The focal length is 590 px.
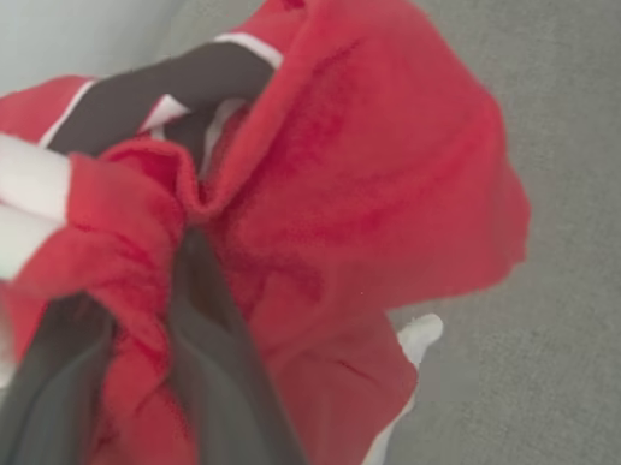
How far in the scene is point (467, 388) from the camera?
328mm

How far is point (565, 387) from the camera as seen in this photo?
0.326 metres

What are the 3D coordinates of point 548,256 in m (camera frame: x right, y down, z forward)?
(0.123, 0.012, 0.348)

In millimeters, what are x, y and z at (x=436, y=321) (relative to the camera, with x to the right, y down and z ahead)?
(63, 46, 334)

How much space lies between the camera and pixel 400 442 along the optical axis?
321 millimetres

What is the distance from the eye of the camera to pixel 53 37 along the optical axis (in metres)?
0.505

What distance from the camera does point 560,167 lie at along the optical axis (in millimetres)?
365

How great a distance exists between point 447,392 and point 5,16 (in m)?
0.433

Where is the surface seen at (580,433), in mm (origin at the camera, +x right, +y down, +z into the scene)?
(126, 95, 318)

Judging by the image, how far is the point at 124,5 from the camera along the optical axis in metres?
0.578

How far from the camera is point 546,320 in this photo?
0.337 meters

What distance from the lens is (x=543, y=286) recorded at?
0.342 meters

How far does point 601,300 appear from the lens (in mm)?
339
